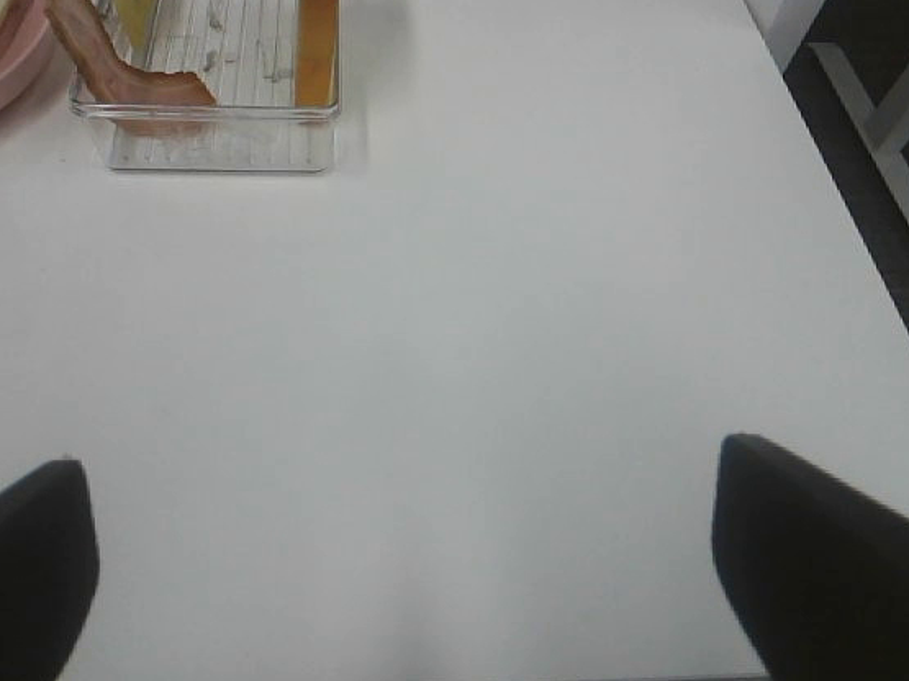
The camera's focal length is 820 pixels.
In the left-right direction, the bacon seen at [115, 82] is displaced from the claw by 138 millimetres to the left.
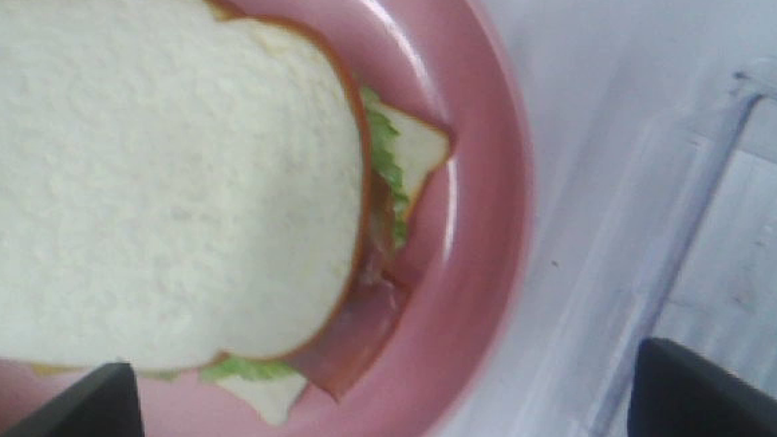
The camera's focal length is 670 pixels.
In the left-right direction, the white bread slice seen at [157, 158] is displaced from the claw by 55 millimetres to the left.
